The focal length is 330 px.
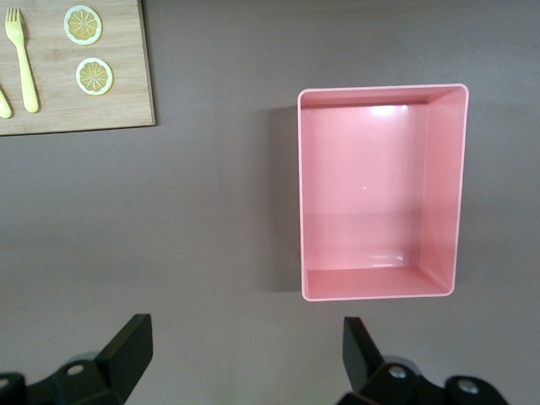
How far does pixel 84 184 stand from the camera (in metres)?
0.58

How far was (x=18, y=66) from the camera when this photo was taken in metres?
0.53

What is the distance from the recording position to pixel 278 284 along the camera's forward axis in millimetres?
617

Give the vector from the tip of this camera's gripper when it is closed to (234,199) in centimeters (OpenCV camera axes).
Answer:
(-5.7, -6.7, 42.4)

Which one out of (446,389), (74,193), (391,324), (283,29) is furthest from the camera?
(391,324)

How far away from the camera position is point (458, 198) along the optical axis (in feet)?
1.59

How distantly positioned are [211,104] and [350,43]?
0.25 m

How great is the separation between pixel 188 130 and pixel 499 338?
713 mm

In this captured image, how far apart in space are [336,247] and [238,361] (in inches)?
11.87

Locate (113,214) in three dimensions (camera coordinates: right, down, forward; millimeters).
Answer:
(-290, 20, 593)

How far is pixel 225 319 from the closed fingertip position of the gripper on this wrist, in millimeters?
501

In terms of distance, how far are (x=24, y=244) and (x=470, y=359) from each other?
890 millimetres

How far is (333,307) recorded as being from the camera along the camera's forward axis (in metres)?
0.62

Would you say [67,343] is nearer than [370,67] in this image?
No

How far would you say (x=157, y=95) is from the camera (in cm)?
55.5

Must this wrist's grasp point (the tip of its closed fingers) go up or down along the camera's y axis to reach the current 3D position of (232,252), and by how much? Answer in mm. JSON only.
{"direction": "down", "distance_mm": 31}

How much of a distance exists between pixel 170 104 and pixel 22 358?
1.921ft

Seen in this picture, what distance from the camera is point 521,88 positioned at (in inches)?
21.59

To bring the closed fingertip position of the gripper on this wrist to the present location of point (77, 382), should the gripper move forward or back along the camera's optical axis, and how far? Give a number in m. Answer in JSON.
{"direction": "back", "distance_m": 0.065}

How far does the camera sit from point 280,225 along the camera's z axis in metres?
0.60

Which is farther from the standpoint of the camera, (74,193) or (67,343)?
(67,343)

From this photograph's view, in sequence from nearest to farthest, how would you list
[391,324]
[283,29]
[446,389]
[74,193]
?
[446,389], [283,29], [74,193], [391,324]

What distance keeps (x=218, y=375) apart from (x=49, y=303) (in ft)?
1.18

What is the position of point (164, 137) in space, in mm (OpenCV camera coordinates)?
(-187, -116, 568)

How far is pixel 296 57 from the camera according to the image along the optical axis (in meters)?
0.54

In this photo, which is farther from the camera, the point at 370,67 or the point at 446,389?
the point at 370,67

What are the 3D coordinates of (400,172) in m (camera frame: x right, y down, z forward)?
(0.227, -0.055, 0.577)
